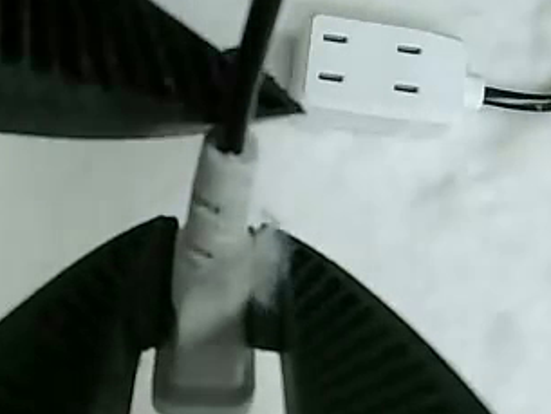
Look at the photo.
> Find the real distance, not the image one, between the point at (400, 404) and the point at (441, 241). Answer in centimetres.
14.4
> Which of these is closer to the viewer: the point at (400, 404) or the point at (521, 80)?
point at (400, 404)
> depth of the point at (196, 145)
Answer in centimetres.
23.8
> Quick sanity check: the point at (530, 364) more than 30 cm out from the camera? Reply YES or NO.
NO.
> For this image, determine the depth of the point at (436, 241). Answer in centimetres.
23.7
